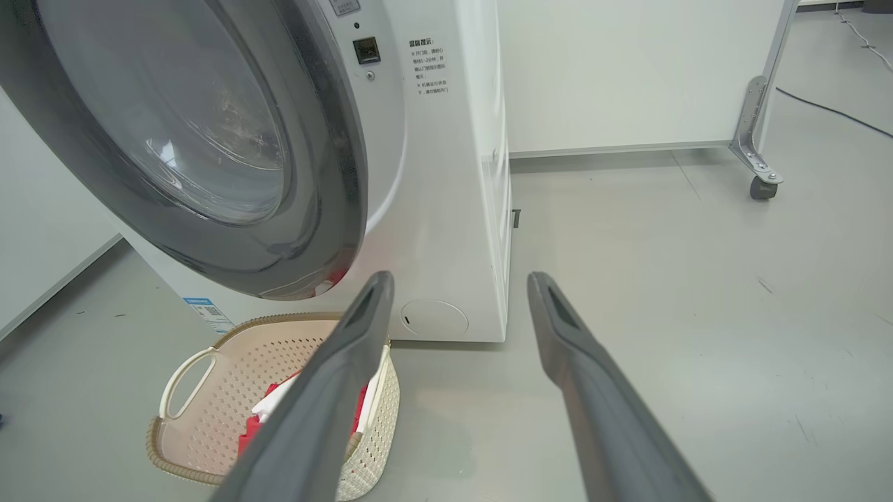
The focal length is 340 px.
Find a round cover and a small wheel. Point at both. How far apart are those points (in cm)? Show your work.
Round cover: at (434, 317), depth ≈ 53.9 cm
Small wheel: at (760, 188), depth ≈ 73.9 cm
Offset across the image ≈ 76.1 cm
Depth offset = 73.9 - 53.9 = 20.0 cm
Straight-line distance = √(offset across the image² + depth offset²) = √(76.1² + 20.0²) = 78.7 cm
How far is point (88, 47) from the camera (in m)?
0.353
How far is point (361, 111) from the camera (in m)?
0.356
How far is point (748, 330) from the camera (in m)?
0.534
